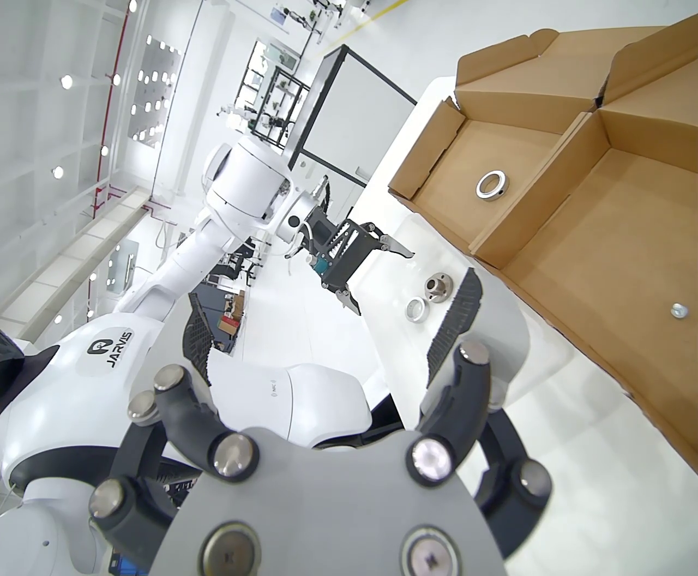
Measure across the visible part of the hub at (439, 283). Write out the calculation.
Physical size ≈ 5.4 cm
Endpoints: (439, 273), (439, 303)
Size in the image = 303 - 273 = 30 px
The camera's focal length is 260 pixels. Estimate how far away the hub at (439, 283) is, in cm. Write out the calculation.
Distance = focal length * physical size / size in the image = 260 * 5.4 / 30 = 46.8 cm
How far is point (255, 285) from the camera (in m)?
5.299
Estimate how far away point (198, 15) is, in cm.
450.0
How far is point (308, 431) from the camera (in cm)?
50.2
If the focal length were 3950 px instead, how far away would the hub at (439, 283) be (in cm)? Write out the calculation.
Distance = focal length * physical size / size in the image = 3950 * 5.4 / 30 = 711.0 cm
